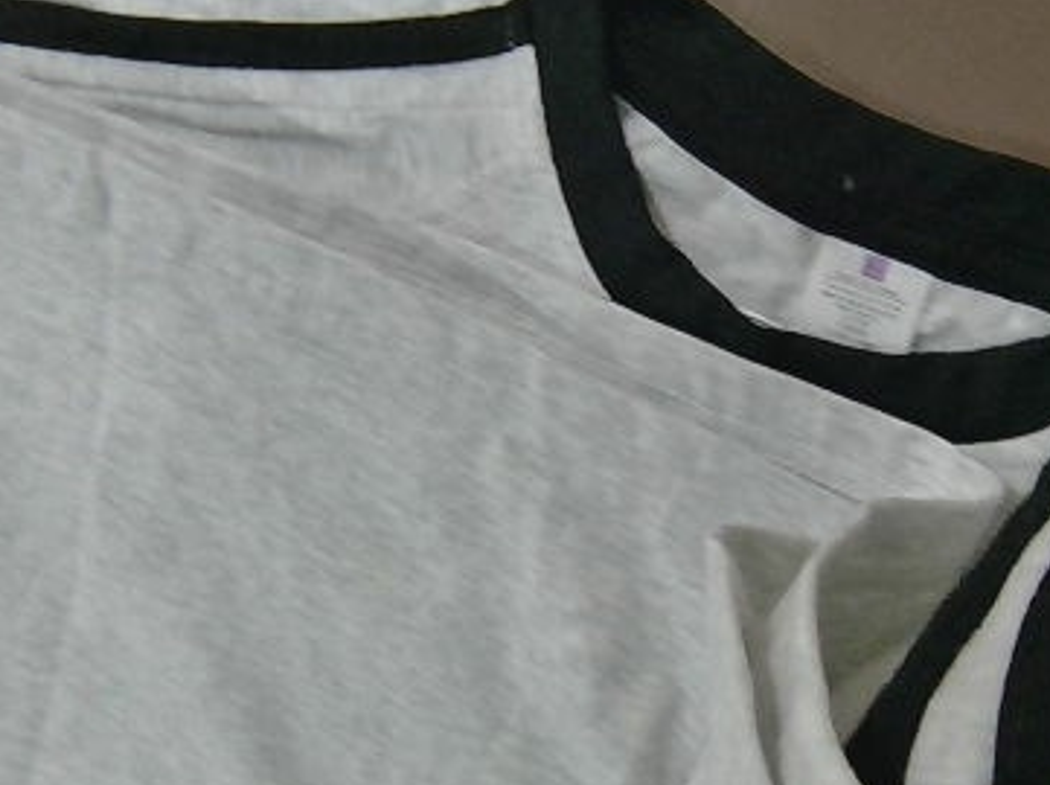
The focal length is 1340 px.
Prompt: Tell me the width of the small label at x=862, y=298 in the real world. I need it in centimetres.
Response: 2.6

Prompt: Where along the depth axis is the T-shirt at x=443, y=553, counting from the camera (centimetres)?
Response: 32.6

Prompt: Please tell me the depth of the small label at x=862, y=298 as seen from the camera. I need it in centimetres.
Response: 29.8

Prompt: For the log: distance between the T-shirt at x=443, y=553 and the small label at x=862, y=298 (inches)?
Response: 4.6

